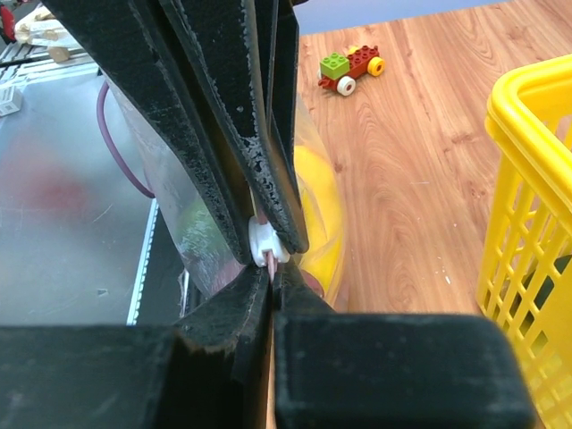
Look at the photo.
Prompt: What is the depth value of the spot at 272,32, in centimeters? Reply in plain English.
Response: It's roughly 10.4cm from the lens.

Prompt: When you look at this picture and think about how far things are from the camera, which would you say is nearer, the spot at 241,240 or the spot at 499,318? Reply in plain English.
Response: It looks like the spot at 241,240 is nearer.

Prompt: Can you estimate how far the spot at 363,263 is from the spot at 117,197, in centimeters? Reply in plain English.
Response: My estimate is 35.4cm.

